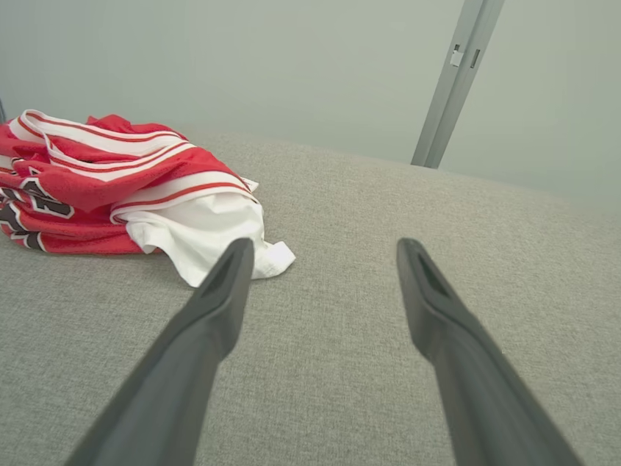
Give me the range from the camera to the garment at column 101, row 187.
About 8.5 inches from the camera.
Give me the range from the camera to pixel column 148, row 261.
About 9.6 inches from the camera.
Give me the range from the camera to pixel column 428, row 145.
About 29.7 inches from the camera.
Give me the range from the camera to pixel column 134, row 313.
About 8.4 inches from the camera.
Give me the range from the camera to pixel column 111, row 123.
About 12.2 inches from the camera.
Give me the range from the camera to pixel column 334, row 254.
About 11.0 inches from the camera.
